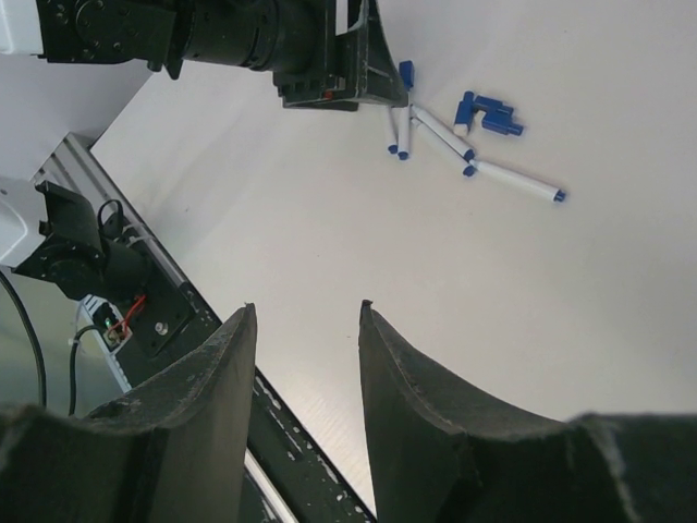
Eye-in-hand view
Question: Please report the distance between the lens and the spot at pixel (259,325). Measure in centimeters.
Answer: approx. 45.0 centimeters

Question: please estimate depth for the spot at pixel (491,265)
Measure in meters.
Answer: approx. 0.385 meters

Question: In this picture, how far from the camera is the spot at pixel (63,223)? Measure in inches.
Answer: approx. 15.7 inches

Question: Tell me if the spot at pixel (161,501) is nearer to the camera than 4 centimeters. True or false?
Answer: false

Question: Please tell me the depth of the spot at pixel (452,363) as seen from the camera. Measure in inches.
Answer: approx. 14.7 inches

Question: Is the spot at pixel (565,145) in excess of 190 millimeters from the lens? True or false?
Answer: true

